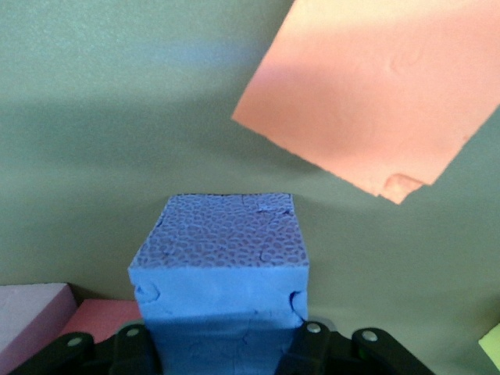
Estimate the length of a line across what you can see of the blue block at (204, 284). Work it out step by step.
Real span ≈ 5.8 cm
Edge pixels: (133, 284), (306, 284)
Span in the image = 306 - 133 = 173 px
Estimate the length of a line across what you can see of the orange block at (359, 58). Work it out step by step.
Real span ≈ 5.7 cm
Edge pixels: (285, 19), (483, 123)
Span in the image = √((483 - 285)² + (123 - 19)²) = 224 px
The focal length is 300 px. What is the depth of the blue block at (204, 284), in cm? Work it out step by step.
Depth = focal length × real span / span in the image = 300 × 5.8 / 173 = 10.1 cm
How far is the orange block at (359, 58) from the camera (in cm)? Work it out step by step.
Depth = focal length × real span / span in the image = 300 × 5.7 / 224 = 7.6 cm
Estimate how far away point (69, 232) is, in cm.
16.6
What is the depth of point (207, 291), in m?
0.101
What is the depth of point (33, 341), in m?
0.150
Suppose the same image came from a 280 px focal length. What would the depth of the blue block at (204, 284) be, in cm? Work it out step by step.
Depth = focal length × real span / span in the image = 280 × 5.8 / 173 = 9.4 cm
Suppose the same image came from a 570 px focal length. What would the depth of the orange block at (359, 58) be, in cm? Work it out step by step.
Depth = focal length × real span / span in the image = 570 × 5.7 / 224 = 14.5 cm
